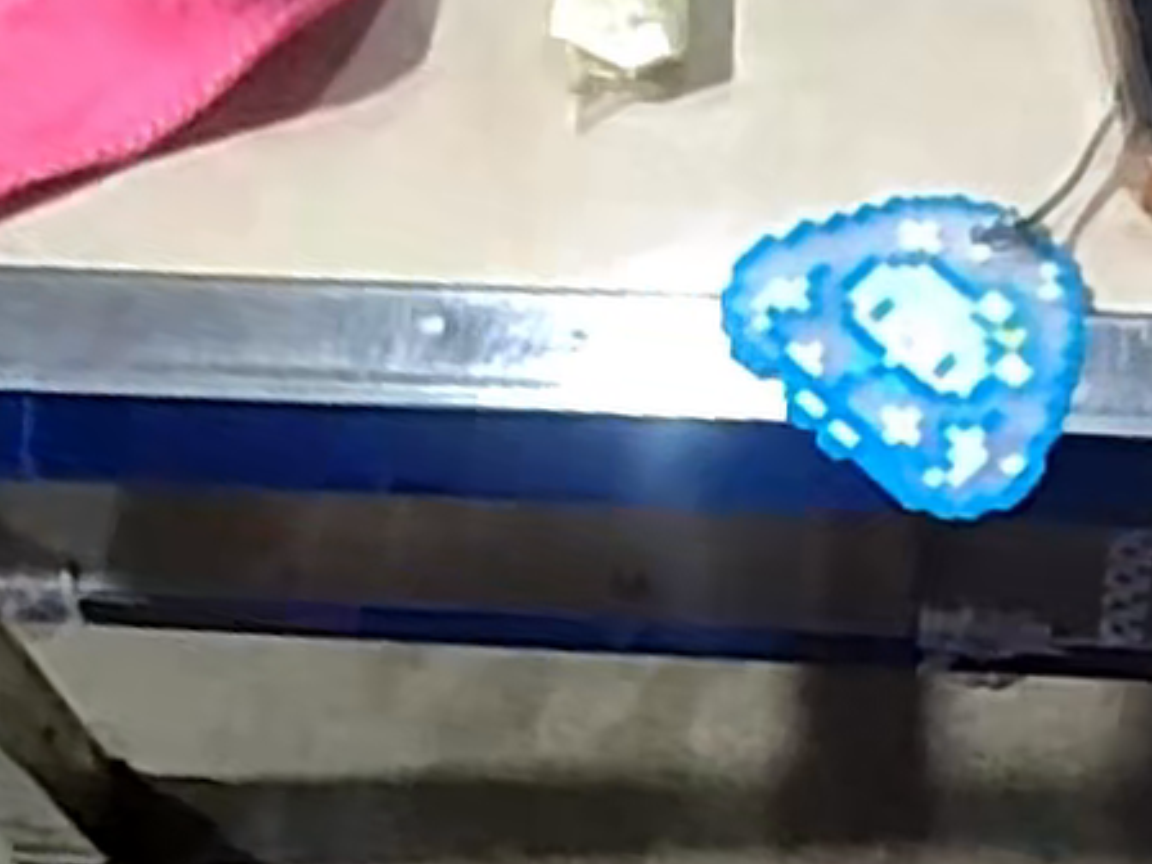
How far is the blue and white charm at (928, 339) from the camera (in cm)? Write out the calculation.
Opposite edges: (723, 332), (1090, 332)
Actual span: about 6.4 cm
Span in the image = 1090 - 723 = 367 px
Focal length: about 1900 px
Distance from the camera = focal length * actual span / span in the image = 1900 * 6.4 / 367 = 33.1 cm
